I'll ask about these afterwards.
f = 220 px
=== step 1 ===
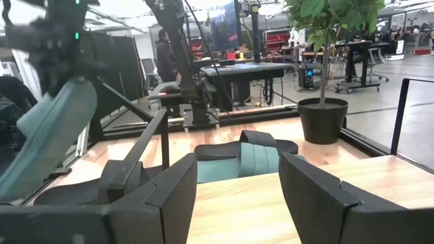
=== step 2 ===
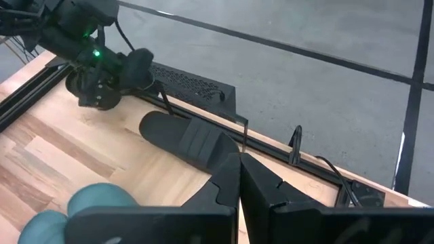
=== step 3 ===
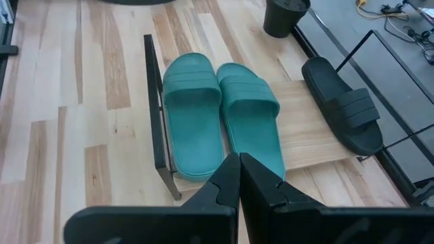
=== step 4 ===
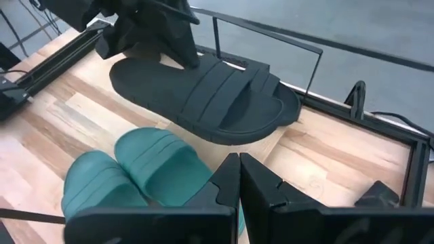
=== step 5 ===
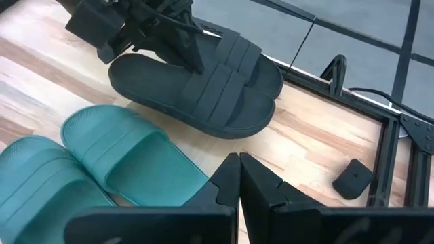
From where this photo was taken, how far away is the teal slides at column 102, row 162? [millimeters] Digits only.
255

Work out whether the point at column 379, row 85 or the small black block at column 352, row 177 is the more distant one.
point at column 379, row 85

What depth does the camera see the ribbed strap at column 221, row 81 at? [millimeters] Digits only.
304

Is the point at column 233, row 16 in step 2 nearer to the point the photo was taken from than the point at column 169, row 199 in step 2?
No

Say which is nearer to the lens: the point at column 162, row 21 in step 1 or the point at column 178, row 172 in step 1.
point at column 178, row 172 in step 1

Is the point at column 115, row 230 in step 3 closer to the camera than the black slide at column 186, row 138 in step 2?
Yes

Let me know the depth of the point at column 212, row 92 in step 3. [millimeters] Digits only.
376

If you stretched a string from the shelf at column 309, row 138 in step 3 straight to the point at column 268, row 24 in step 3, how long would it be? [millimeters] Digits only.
376

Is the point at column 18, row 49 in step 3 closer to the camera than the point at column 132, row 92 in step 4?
No

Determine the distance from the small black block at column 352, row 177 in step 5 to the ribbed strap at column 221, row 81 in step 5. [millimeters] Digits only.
261

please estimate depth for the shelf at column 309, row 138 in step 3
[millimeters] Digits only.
429

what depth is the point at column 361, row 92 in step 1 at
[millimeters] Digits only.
4155

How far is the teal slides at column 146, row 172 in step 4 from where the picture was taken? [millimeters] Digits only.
319

